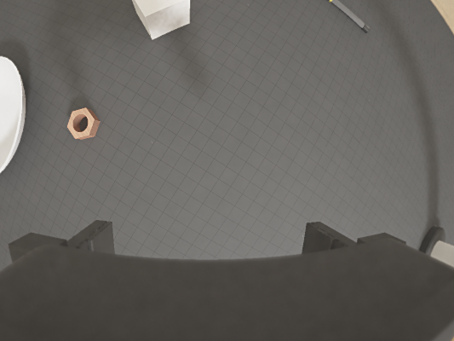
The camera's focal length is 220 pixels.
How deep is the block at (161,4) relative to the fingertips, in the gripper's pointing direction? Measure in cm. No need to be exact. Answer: About 5 centimetres.
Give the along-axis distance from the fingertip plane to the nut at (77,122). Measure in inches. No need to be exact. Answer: About 3 inches.
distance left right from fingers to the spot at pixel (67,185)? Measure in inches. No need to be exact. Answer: 5 inches to the left.
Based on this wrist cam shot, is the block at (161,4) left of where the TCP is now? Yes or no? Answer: Yes.
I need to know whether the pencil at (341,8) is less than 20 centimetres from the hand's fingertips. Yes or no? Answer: No.
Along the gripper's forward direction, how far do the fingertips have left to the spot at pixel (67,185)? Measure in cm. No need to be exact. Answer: About 9 centimetres.
